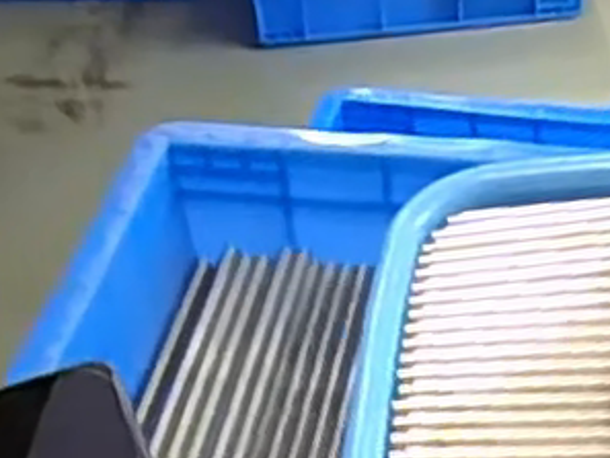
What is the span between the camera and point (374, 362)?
0.491m

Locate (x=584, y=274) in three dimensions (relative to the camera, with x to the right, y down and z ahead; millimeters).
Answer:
(109, 18, 514)

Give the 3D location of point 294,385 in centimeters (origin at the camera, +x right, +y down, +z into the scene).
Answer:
(-0.4, 6.5, 56.4)

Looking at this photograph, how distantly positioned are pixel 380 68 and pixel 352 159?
99.3cm

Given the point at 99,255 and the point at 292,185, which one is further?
the point at 292,185

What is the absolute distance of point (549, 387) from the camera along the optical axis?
0.475 metres

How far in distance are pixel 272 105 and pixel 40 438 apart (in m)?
1.087

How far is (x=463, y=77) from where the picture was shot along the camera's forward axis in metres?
1.568

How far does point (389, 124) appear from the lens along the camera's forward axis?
953 millimetres

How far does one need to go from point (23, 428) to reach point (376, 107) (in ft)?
1.755

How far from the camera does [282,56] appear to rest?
1.570m

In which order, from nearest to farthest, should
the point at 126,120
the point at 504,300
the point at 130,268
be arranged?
the point at 504,300, the point at 130,268, the point at 126,120

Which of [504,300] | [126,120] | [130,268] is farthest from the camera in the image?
[126,120]

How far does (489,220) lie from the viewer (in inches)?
21.56

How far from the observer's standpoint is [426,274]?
0.529 metres

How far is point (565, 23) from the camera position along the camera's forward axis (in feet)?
5.049

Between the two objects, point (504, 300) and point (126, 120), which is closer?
point (504, 300)

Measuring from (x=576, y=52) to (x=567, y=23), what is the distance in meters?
0.036

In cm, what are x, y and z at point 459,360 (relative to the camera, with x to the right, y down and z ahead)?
(5.7, 4.9, 49.0)

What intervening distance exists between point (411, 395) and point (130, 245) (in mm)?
151

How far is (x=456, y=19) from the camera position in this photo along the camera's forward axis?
1547 mm

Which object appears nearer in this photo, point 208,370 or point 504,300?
point 504,300

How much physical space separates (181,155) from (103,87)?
3.205 feet
